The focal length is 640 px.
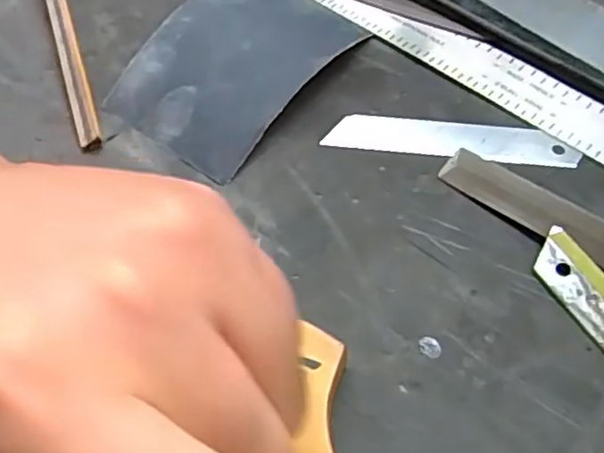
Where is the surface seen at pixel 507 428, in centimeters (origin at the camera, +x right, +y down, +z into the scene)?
(6.3, 6.2, 19.5)

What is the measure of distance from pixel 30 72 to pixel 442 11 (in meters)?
0.189

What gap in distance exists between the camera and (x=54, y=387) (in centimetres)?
10.2

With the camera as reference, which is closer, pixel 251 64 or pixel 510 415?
pixel 510 415

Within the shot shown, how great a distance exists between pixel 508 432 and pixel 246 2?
0.672 feet

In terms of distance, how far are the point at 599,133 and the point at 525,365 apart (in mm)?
108

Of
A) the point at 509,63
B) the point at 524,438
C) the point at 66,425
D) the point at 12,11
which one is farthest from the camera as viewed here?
the point at 12,11

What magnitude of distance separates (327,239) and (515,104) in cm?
10.2

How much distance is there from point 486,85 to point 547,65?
0.028 meters

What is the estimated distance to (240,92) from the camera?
0.258 metres

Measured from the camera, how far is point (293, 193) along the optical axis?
0.244 meters

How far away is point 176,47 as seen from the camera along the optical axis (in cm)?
27.2

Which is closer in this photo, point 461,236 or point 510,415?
point 510,415

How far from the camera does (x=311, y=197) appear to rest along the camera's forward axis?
0.800 feet

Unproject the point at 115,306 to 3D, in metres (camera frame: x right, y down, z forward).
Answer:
(-0.033, 0.014, 0.114)

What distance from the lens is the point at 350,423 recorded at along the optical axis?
198 millimetres

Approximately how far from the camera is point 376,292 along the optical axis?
0.222 meters

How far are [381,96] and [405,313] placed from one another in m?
0.100

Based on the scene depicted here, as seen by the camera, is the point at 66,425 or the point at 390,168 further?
the point at 390,168

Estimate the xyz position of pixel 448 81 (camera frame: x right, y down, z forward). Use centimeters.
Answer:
(6.3, -6.2, 27.4)

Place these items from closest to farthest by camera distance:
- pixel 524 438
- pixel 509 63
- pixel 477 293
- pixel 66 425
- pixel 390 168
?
1. pixel 66 425
2. pixel 524 438
3. pixel 477 293
4. pixel 390 168
5. pixel 509 63

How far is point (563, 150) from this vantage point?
25.3cm

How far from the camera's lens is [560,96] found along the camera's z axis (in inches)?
10.52
